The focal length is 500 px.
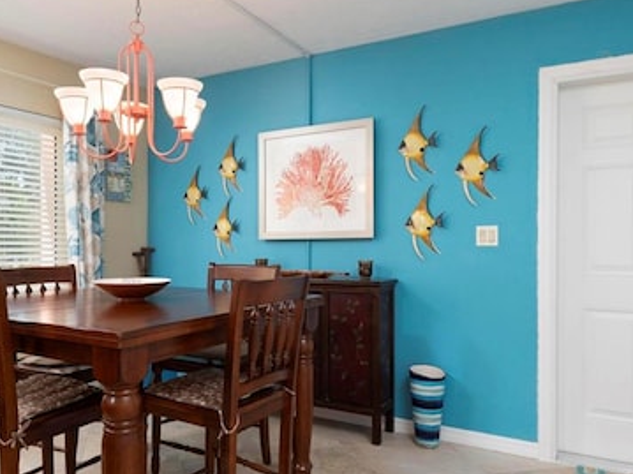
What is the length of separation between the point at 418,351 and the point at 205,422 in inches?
71.4

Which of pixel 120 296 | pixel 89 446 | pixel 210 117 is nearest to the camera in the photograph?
pixel 120 296

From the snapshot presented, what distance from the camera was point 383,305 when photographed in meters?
2.98

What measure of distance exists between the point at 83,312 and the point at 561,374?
2.54 m

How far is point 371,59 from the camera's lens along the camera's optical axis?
10.9ft

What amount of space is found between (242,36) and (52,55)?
1.37m

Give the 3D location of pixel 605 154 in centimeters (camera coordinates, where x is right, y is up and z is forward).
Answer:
(152, 43, 284)

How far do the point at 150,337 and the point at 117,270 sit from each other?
2741mm

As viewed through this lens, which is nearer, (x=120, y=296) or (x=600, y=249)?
(x=120, y=296)

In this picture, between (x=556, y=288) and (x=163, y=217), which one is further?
(x=163, y=217)

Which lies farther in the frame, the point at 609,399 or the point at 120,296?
the point at 609,399

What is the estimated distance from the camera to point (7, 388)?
4.36ft

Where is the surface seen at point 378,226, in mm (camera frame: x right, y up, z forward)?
(385, 61, 3285)

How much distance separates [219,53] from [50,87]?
1.20 m

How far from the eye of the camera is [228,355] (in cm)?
150

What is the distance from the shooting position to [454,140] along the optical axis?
3081 mm

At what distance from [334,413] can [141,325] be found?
2.22 m

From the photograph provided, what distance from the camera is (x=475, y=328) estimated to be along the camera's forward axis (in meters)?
2.99

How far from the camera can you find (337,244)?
341 cm

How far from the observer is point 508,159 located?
294 centimetres

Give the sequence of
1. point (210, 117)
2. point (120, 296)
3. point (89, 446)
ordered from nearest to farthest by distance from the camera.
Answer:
point (120, 296)
point (89, 446)
point (210, 117)

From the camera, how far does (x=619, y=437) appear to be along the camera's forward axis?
2.77 meters

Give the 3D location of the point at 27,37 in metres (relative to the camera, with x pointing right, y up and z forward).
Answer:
(-1.82, 1.25, 3.06)
